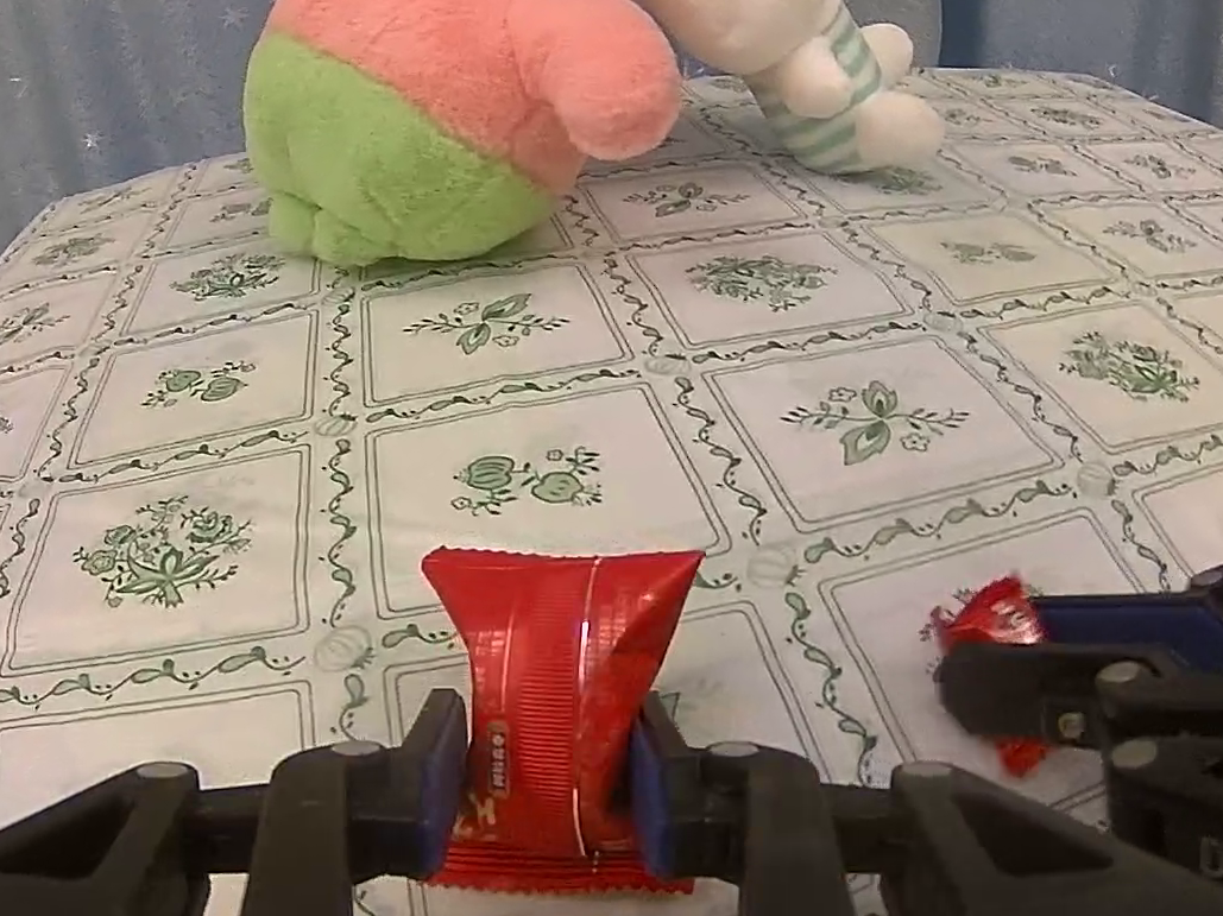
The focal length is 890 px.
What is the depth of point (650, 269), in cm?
31.7
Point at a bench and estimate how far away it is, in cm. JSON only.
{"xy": [812, 410], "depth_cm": 24.7}
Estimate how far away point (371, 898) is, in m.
0.15
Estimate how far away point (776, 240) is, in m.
0.33
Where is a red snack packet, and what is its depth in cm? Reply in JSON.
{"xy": [562, 695], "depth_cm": 13.5}
